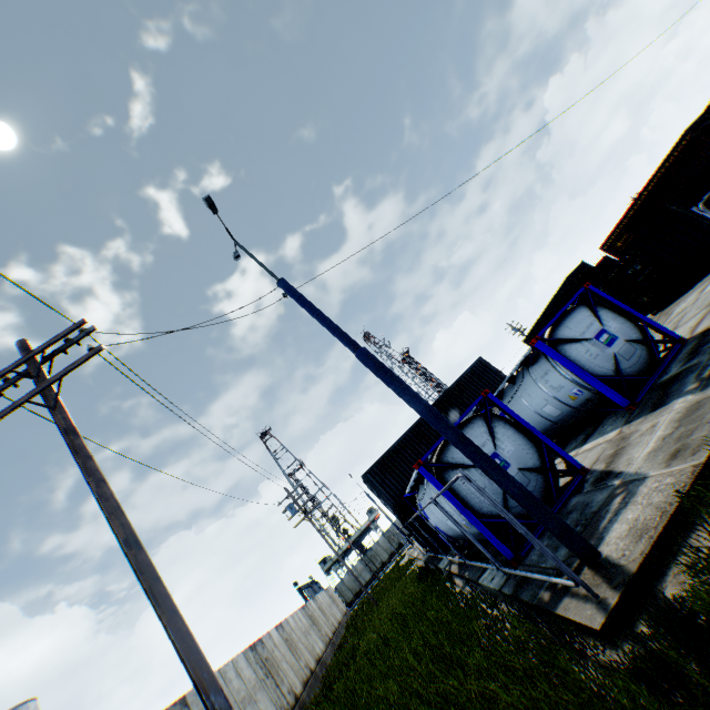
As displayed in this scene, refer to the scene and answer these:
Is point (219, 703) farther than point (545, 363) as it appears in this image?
No

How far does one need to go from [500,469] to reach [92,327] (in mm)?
8348

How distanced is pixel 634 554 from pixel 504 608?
3.71m

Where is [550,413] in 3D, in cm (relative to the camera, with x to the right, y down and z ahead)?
(675, 201, 1224)

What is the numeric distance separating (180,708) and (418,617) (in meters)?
7.20

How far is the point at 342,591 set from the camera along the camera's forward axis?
170 feet

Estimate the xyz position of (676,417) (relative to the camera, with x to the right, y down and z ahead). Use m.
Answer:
(6.03, 1.18, 6.67)

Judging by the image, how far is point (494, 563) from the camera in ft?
26.2

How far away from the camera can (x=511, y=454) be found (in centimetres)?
901

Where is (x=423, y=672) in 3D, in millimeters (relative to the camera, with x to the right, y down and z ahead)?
(1358, 6327, 7066)

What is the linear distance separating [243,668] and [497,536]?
12.2 metres

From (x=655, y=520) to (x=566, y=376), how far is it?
6.29 m

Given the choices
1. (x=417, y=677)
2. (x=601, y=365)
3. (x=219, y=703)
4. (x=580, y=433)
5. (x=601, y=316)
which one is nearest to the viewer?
(x=219, y=703)

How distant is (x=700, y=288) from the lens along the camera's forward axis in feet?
44.6

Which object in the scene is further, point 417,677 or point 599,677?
point 417,677

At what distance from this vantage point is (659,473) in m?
5.62

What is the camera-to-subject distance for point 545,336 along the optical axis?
432 inches

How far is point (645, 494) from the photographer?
551cm

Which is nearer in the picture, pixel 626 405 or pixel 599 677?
pixel 599 677

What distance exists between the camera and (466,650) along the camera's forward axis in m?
6.15

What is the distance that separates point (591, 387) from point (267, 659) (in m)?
17.4

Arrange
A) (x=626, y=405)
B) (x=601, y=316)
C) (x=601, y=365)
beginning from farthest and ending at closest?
(x=601, y=316) → (x=601, y=365) → (x=626, y=405)

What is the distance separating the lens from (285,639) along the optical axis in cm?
1883
